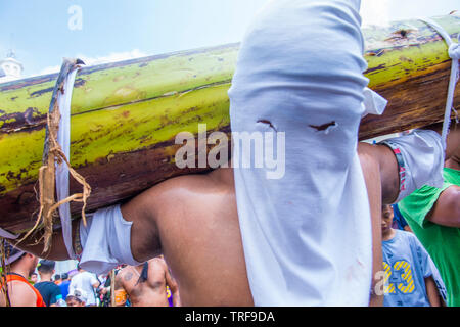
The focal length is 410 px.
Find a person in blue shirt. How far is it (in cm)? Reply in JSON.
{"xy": [407, 268], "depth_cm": 237.0}
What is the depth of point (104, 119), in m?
1.094
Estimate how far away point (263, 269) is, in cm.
98.6
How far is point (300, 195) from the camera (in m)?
1.006
